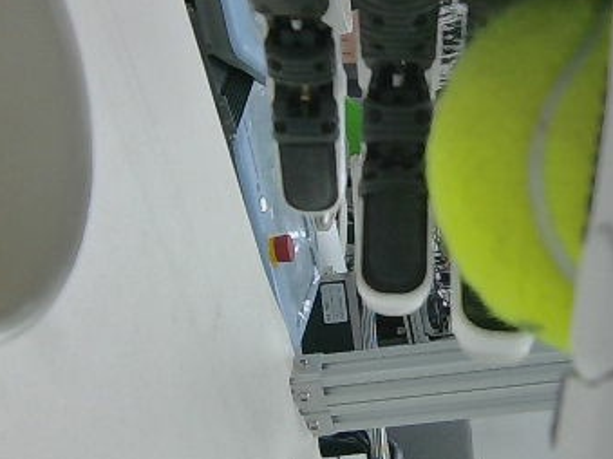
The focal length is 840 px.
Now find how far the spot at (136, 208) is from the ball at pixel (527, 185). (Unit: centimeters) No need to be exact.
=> 35 centimeters.
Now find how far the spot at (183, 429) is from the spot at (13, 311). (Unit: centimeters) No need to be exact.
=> 33 centimeters.
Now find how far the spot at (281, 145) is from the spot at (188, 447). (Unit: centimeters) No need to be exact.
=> 31 centimeters.
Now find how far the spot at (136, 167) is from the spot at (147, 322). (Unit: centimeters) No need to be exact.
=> 8 centimeters.
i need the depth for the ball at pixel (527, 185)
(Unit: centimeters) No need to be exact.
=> 9 centimeters.
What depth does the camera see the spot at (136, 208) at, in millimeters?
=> 431 millimeters.
